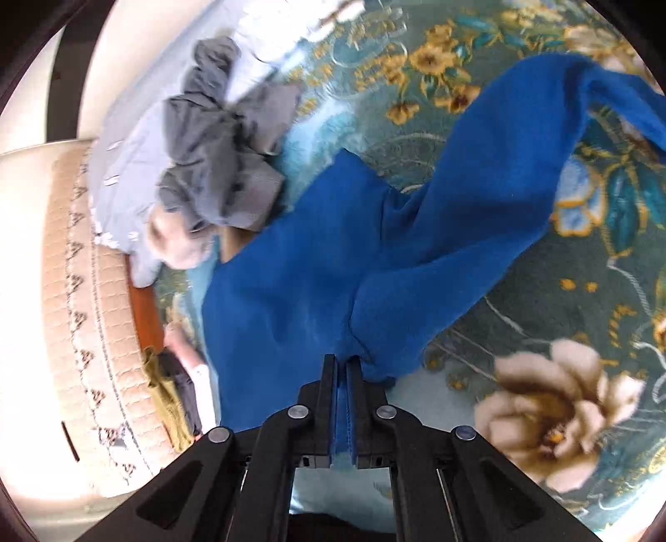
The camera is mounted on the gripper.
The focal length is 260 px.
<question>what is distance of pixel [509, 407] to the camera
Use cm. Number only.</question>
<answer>15.6</answer>
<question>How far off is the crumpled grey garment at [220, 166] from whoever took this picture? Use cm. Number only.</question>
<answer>25.6</answer>
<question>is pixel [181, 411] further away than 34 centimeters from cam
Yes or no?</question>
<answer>yes</answer>
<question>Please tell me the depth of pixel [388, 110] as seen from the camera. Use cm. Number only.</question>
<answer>18.9</answer>
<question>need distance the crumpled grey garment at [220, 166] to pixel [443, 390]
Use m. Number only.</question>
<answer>0.336</answer>
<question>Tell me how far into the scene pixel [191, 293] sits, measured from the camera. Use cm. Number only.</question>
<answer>57.5</answer>
